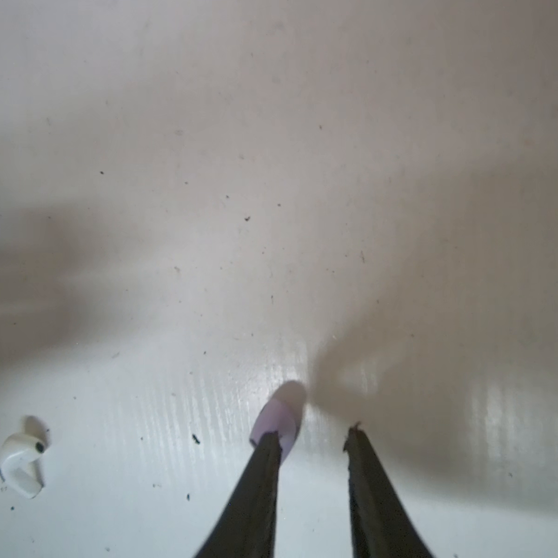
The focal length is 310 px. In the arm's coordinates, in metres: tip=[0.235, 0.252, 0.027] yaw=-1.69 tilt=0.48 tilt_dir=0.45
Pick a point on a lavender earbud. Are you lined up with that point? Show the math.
Lavender earbud: pixel (279, 410)
Going straight down, the gripper lands at: (323, 415)
Error right in the picture ≈ -0.016 m
Error up in the picture ≈ 0.000 m
Picture right, in the arm's axes = (cos(yaw), sin(yaw)) = (cos(-1.69), sin(-1.69)) = (-0.119, -0.993)
Picture up, in the arm's axes = (-sin(yaw), cos(yaw)) = (0.993, -0.119)
Move = error right × picture right + error up × picture up = -0.016 × (-0.119, -0.993) + 0.000 × (0.993, -0.119) = (0.002, 0.016) m
Goal = tip + move = (0.235, 0.252) + (0.002, 0.016) = (0.237, 0.268) m
Distance to move = √(0.002² + 0.016²) = 0.016 m
Lined up (within 0.02 m)? 0.016 < 0.02, so yes
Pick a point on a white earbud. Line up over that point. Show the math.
White earbud: pixel (19, 464)
Going straight down, the gripper lands at: (323, 415)
Error right in the picture ≈ -0.141 m
Error up in the picture ≈ -0.035 m
Picture right, in the arm's axes = (cos(yaw), sin(yaw)) = (cos(-1.69), sin(-1.69)) = (-0.119, -0.993)
Picture up, in the arm's axes = (-sin(yaw), cos(yaw)) = (0.993, -0.119)
Move = error right × picture right + error up × picture up = -0.141 × (-0.119, -0.993) + (-0.035) × (0.993, -0.119) = (-0.018, 0.144) m
Goal = tip + move = (0.235, 0.252) + (-0.018, 0.144) = (0.217, 0.396) m
Distance to move = √((-0.018)² + 0.144²) = 0.145 m
Already lined up (within 0.02 m)? 0.145 ≥ 0.02, so no
